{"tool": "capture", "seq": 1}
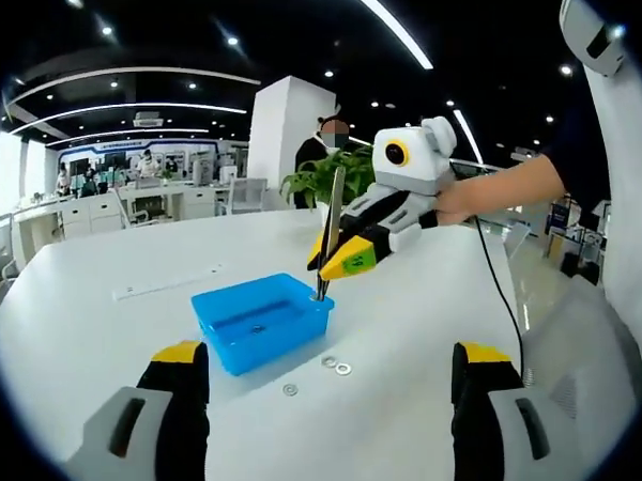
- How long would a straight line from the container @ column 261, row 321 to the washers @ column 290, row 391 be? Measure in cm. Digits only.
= 13.3
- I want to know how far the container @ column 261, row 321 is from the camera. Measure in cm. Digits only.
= 31.6
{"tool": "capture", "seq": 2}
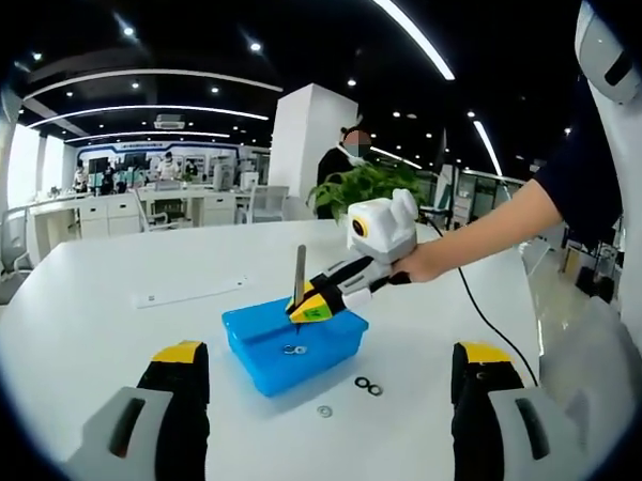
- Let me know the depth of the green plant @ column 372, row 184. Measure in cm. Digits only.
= 68.5
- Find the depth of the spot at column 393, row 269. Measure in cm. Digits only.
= 26.6
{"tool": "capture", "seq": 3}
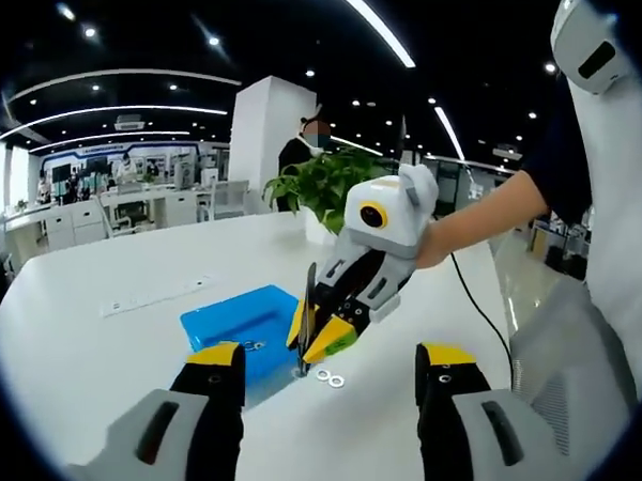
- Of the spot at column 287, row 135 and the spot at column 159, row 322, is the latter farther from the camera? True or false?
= false
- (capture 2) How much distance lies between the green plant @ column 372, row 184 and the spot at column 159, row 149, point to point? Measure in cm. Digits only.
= 618.5
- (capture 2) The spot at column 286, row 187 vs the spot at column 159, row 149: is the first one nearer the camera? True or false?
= true
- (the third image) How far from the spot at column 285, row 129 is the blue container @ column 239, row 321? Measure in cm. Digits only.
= 338.2
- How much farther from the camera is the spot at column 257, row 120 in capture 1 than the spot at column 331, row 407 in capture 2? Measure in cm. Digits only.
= 314.8
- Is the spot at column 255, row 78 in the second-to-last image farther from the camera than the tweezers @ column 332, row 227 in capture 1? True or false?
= true
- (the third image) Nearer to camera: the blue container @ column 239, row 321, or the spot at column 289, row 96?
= blue container @ column 239, row 321
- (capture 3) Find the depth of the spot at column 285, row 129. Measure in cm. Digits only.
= 313.8
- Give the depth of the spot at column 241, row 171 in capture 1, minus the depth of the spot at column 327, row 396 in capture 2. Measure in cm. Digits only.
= 550.6
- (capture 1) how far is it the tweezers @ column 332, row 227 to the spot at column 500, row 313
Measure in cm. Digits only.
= 43.7
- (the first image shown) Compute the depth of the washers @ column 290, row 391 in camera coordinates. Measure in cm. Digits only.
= 20.2
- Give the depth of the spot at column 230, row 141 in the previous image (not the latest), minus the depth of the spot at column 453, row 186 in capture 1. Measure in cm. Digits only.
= 508.2
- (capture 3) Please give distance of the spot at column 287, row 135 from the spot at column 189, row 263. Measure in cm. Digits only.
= 315.8
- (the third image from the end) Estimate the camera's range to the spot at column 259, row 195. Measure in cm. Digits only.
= 263.2
